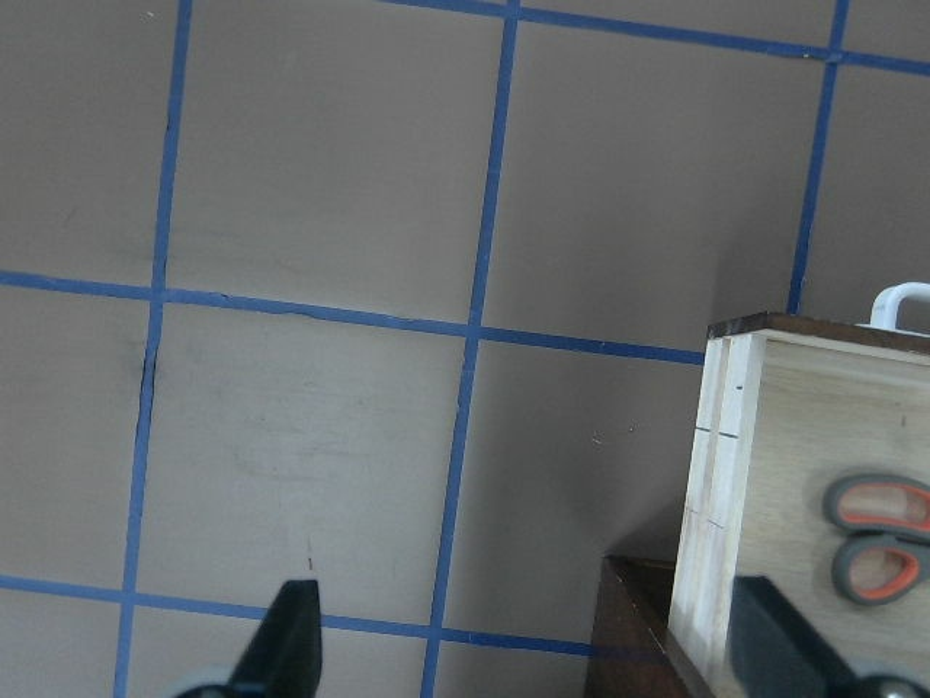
Align with the scissors: left or right?
right
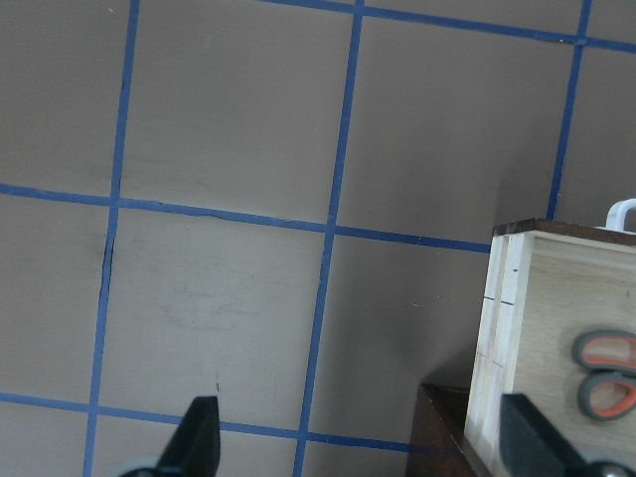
Align with the scissors: left or right?
right
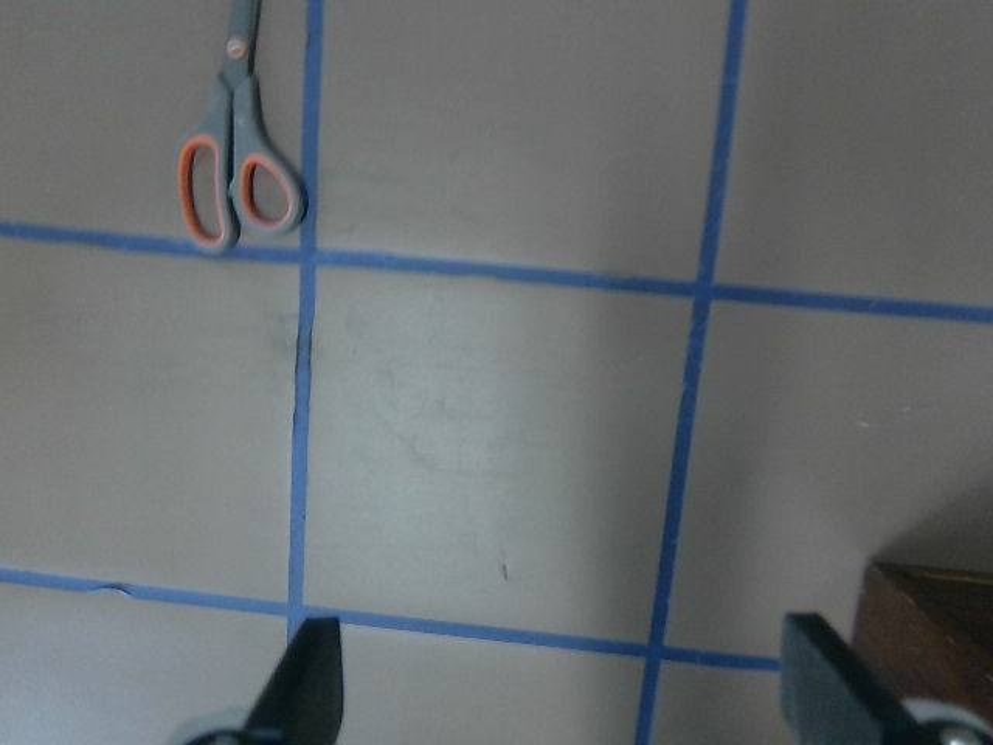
Align with the scissors: left or right?
left
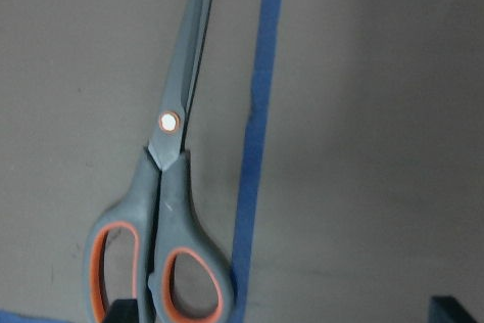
Align with the scissors: left or right?
left
